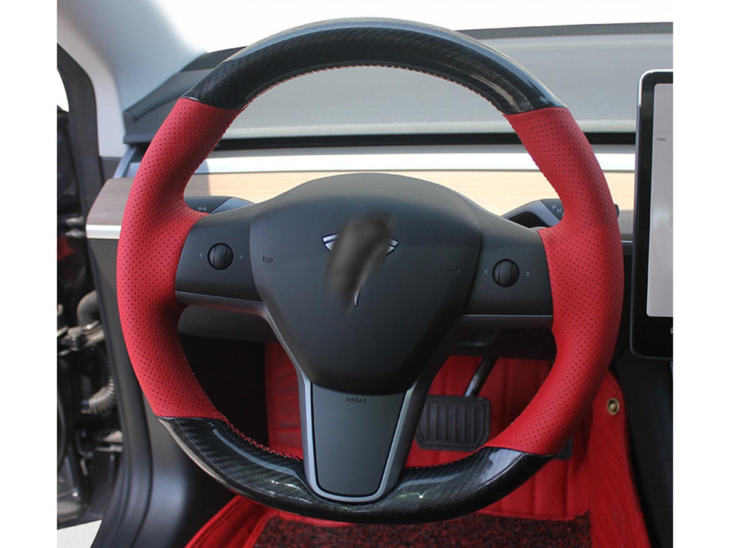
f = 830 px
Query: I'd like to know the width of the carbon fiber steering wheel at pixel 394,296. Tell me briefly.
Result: Somewhere near 37.0 centimetres.
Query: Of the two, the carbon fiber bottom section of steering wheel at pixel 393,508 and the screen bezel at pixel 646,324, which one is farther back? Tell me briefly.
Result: The screen bezel, by depth.
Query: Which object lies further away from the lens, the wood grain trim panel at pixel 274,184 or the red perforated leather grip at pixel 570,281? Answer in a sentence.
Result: The wood grain trim panel is more distant.
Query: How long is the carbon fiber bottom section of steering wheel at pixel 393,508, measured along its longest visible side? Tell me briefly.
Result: About 26.2 centimetres.
